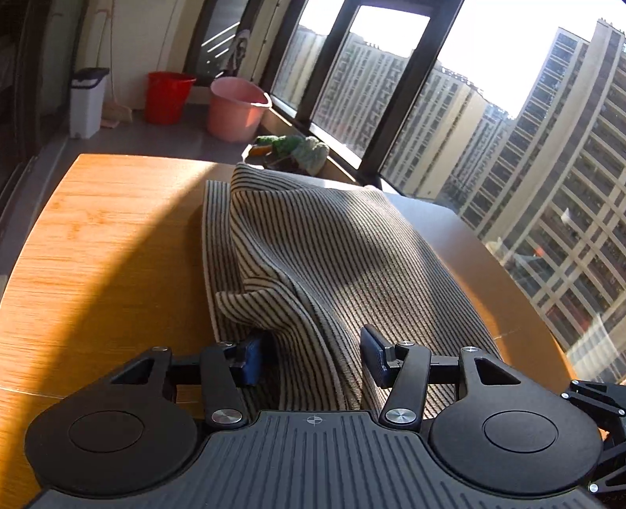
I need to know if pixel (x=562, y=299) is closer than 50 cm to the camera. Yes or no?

No

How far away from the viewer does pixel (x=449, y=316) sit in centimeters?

Its depth is about 17.7 cm.

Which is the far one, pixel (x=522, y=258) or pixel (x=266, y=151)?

pixel (x=266, y=151)

